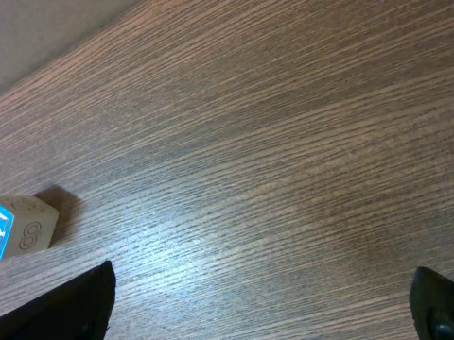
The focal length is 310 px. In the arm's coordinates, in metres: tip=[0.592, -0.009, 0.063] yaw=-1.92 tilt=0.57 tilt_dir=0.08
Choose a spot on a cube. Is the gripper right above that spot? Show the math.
Cube: at (14, 226)
Going straight down, the gripper lands at: (297, 245)
Gap right in the image ~ -0.161 m
Gap up in the image ~ 0.007 m
Image right, in the arm's axes = (cos(yaw), sin(yaw)) = (cos(-1.92), sin(-1.92)) = (-0.342, -0.940)
Image up, in the arm's axes = (-sin(yaw), cos(yaw)) = (0.940, -0.342)
Move = gap right * image right + gap up * image up = -0.161 * (-0.342, -0.940) + 0.007 * (0.940, -0.342) = (0.062, 0.149) m
Target = tip + move = (0.592, -0.009) + (0.062, 0.149) = (0.654, 0.140) m
Distance to move = sqrt(0.062**2 + 0.149**2) = 0.161 m
Lined up (within 0.02 m)? 0.161 >= 0.02, so no
